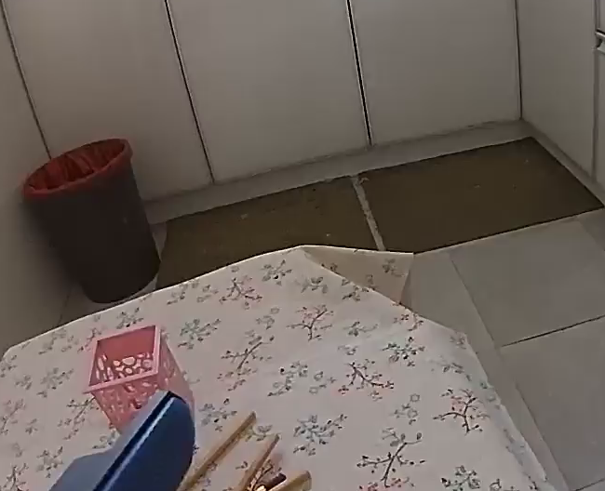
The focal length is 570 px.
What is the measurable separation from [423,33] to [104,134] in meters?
0.80

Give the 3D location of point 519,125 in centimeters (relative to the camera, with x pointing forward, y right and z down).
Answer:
(141.5, 56.6, -32.2)

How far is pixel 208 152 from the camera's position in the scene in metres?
1.39

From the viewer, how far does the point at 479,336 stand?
0.91m

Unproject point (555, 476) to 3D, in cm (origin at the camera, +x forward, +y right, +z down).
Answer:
(66.1, 32.1, 31.1)

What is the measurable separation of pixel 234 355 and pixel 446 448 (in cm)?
26.1

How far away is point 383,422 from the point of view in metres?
0.50

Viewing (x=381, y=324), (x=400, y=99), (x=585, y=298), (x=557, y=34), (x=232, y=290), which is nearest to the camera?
(x=381, y=324)

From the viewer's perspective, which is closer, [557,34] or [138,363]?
[138,363]

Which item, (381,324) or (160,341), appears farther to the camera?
(381,324)

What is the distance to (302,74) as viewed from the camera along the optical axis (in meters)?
1.29

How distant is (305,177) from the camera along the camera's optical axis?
1458 millimetres

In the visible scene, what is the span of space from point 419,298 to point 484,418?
0.56 metres

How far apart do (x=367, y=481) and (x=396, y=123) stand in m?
1.07

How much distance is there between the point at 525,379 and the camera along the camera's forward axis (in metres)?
0.81

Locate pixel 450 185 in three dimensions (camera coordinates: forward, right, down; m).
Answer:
(1.336, 0.351, -0.144)

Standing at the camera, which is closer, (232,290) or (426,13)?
(232,290)

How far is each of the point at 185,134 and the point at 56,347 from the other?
757 millimetres

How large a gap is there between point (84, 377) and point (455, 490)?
0.45 metres

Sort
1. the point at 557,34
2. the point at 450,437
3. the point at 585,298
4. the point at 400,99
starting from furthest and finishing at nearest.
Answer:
the point at 400,99 → the point at 557,34 → the point at 585,298 → the point at 450,437

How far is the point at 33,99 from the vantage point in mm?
1266

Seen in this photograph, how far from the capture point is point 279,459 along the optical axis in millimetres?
495

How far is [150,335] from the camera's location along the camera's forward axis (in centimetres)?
54.4
